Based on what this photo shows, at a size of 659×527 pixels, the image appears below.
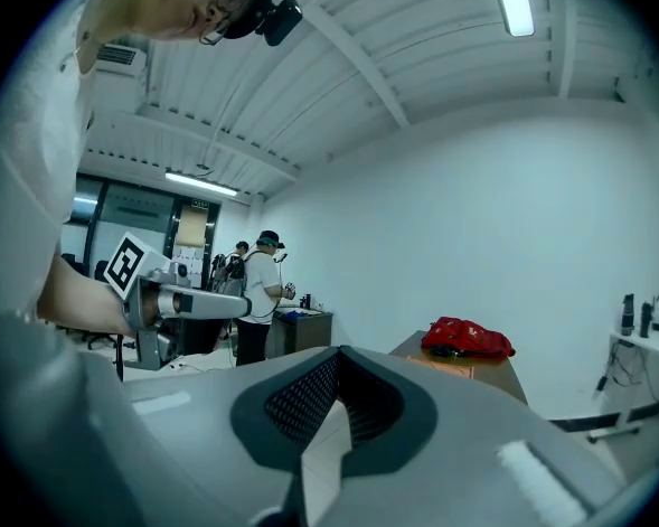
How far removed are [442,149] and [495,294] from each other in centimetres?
123.3

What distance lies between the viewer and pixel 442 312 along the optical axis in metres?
1.05

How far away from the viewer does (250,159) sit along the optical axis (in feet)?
6.50

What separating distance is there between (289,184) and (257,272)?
6.694 feet

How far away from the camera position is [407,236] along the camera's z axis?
1.30 metres

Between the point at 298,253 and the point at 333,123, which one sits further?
the point at 298,253

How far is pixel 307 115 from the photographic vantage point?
148.0 cm

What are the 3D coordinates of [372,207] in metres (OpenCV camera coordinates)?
(0.405, -0.542, 1.554)

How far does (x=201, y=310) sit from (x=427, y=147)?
1815 millimetres

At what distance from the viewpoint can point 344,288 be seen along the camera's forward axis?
168.5cm

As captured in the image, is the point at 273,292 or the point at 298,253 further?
the point at 298,253

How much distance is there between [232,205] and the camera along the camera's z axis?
10.478 ft

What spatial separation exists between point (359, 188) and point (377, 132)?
72.9 cm

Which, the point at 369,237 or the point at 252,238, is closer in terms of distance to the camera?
the point at 369,237

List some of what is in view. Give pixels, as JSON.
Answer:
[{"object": "orange box", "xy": [449, 368]}]

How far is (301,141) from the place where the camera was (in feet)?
6.13

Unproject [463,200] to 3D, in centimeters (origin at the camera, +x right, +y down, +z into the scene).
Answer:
(98.6, -47.5, 100.1)

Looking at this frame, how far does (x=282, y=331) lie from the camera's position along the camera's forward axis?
5.068 ft
